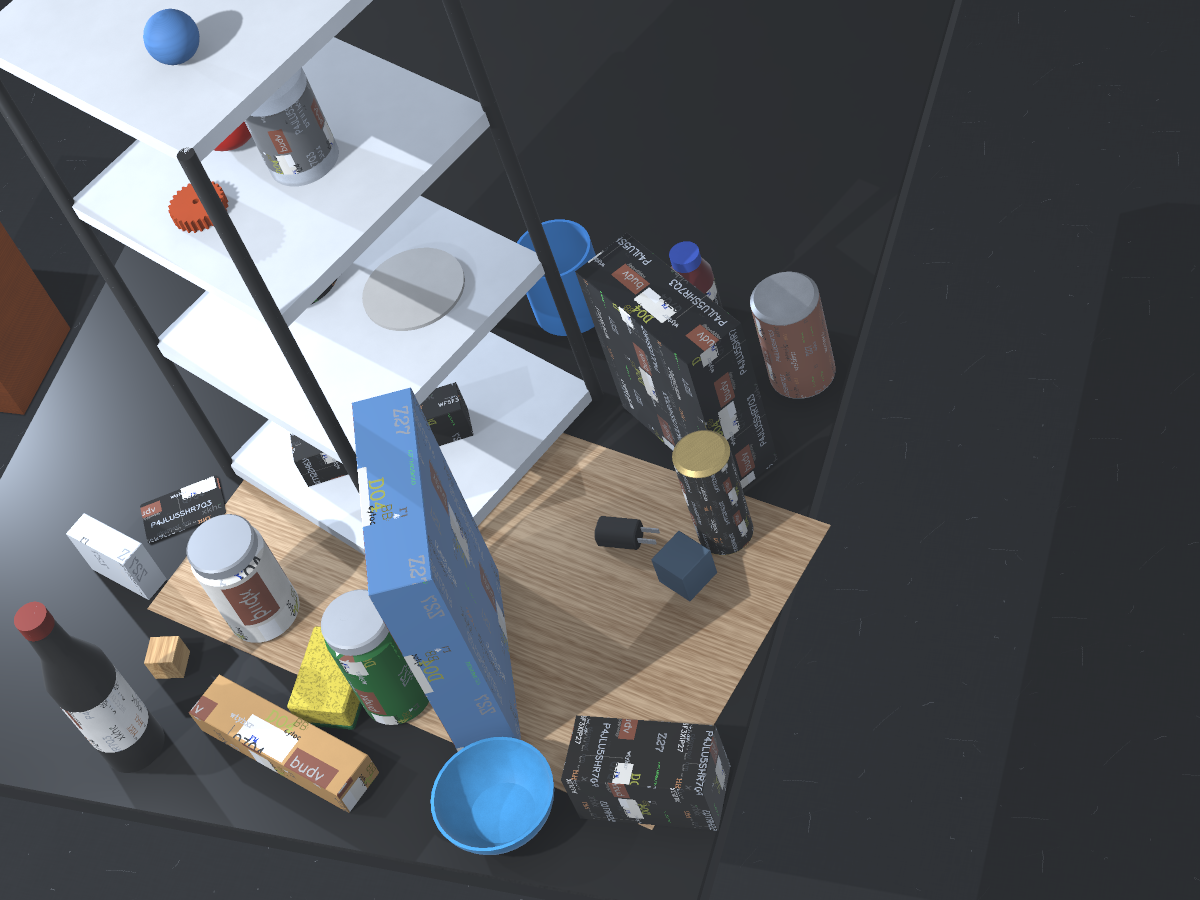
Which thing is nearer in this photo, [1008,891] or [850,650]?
[1008,891]

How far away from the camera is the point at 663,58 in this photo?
2.430m

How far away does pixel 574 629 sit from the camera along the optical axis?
198.8 cm

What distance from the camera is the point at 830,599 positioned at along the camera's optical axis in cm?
299.2

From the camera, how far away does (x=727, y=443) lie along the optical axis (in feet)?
6.272

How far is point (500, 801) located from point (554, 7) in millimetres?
1052

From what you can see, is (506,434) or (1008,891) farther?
(1008,891)

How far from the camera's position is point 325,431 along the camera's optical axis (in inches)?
72.84

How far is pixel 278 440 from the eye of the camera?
86.29 inches

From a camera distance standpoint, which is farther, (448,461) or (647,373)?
(448,461)

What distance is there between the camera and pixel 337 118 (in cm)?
187.2

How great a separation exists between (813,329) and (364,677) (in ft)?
1.753

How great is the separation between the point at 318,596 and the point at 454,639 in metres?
0.349

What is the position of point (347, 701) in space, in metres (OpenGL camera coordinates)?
(-0.233, -0.232, -1.958)

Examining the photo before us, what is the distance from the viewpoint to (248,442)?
2.200 meters

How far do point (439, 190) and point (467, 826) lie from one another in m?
0.804

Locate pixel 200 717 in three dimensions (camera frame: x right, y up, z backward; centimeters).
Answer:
(-37.2, -24.9, -198.2)
